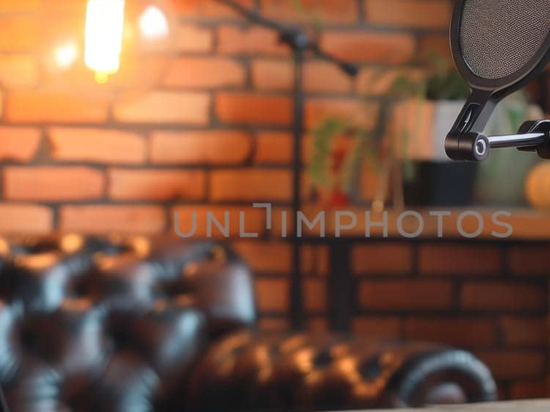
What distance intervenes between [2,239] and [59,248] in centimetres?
10

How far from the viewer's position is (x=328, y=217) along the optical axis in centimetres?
286

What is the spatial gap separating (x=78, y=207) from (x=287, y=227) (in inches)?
17.9

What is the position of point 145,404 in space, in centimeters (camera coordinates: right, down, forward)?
(-23, 35, 238)

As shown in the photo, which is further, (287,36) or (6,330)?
(287,36)

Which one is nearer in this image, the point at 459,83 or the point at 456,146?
the point at 456,146

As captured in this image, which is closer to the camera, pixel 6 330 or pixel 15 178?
pixel 6 330

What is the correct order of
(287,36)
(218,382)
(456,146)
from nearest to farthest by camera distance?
(456,146) → (218,382) → (287,36)

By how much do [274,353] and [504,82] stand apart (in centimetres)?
115

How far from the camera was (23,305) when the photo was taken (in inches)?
93.1

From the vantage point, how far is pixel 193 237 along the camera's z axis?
2.92 m

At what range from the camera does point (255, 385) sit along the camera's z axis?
7.18 ft

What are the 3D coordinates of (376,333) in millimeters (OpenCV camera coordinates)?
(238, 299, 3151)

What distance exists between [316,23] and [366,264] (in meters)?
0.57

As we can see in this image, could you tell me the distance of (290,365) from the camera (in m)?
2.13

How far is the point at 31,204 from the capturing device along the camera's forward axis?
2848 mm

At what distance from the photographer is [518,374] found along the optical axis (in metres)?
3.22

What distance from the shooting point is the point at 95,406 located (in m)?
2.36

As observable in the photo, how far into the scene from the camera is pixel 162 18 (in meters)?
2.55

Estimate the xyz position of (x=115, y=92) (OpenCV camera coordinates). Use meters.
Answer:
(-0.31, -0.22, 2.61)

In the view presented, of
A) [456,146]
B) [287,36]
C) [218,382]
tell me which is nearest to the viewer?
[456,146]

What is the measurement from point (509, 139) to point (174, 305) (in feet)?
4.70

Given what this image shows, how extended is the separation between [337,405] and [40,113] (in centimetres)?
113
